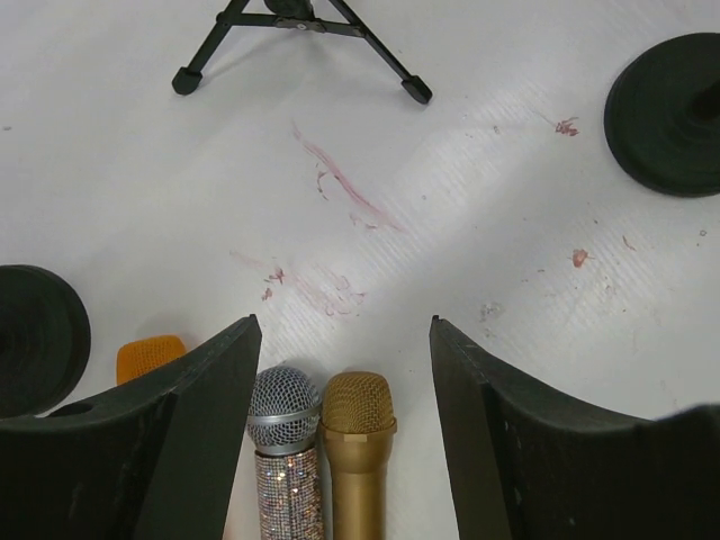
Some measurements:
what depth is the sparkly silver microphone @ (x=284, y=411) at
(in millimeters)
259mm.
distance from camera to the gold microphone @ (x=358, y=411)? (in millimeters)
263mm.
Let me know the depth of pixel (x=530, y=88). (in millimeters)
313mm.
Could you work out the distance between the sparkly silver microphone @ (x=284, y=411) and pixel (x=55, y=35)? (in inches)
13.0in.
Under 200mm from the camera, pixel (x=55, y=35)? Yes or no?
No.
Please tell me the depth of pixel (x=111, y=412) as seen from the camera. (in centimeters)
7.4cm.
